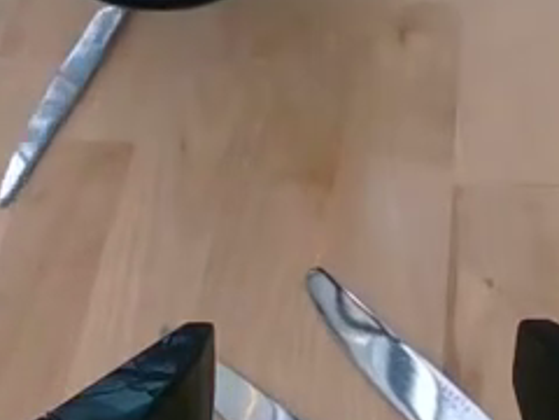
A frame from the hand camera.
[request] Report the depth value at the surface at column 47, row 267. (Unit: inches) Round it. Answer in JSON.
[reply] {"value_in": 12}
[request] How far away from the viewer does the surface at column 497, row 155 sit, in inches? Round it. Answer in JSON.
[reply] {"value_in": 12}
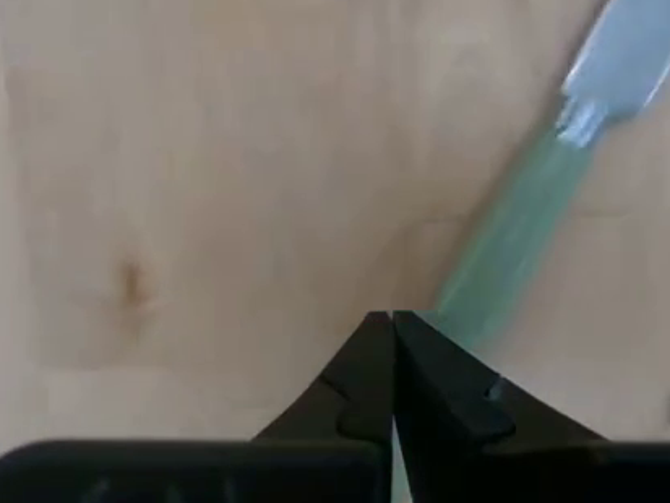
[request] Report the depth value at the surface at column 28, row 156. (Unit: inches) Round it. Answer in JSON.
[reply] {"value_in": 5}
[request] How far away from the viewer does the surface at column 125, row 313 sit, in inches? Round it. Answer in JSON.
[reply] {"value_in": 5}
